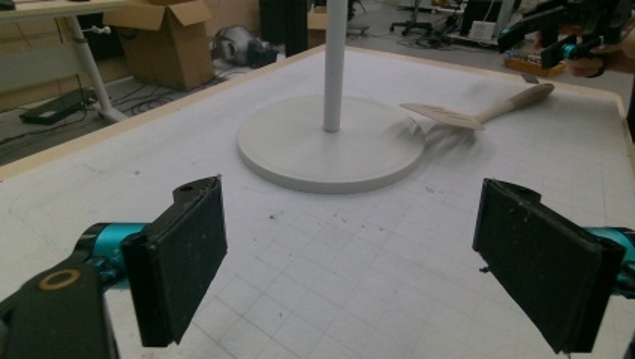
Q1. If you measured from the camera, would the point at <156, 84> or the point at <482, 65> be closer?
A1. point at <156, 84>

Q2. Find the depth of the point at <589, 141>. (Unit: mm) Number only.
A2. 378

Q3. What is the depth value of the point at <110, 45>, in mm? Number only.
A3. 2142

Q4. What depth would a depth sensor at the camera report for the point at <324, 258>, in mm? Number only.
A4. 236

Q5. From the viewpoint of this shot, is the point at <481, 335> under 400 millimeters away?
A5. Yes

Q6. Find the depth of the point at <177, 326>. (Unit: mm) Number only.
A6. 72

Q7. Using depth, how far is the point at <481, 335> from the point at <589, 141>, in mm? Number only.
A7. 322

